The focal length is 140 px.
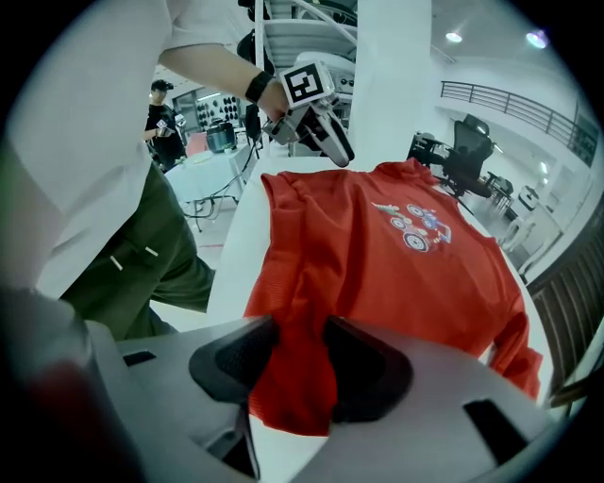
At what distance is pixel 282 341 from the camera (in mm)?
105

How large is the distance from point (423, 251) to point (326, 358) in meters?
0.179

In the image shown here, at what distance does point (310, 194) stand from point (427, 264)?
0.198m

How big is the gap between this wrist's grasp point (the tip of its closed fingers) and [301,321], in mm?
10

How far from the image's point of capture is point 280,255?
0.144 metres

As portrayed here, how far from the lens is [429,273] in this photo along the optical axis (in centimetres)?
13.6

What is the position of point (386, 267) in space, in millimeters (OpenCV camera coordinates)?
(91, 23, 140)

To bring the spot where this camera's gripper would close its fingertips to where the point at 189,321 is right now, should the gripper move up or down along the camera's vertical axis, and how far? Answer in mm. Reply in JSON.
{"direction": "down", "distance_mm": 482}

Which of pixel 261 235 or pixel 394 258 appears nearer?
pixel 394 258

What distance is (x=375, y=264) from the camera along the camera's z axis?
0.458 feet

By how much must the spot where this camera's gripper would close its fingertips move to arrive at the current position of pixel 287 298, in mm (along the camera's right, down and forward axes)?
(-5, -9, 8)

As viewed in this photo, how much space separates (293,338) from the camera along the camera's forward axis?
0.346 ft

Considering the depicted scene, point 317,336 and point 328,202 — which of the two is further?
point 328,202

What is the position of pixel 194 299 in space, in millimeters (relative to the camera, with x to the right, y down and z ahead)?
(-332, 166, 365)

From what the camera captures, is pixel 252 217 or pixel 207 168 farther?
pixel 207 168

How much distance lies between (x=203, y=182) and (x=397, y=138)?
4.188 feet

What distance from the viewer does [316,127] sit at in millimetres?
200

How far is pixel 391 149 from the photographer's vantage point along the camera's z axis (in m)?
0.534

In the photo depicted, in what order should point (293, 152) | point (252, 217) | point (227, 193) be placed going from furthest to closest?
1. point (227, 193)
2. point (293, 152)
3. point (252, 217)

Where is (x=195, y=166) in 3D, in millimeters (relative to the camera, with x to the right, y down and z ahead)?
(-791, -596, 833)

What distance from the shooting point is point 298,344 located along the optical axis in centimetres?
10.5

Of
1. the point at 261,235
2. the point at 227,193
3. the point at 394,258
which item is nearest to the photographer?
the point at 394,258

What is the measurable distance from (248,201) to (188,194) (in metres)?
1.157

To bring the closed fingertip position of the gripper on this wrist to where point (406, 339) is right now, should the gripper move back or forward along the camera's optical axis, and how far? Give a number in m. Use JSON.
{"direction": "back", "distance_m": 0.055}

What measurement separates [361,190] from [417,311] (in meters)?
0.207

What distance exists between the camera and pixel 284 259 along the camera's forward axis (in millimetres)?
141

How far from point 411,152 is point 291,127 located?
2.175m
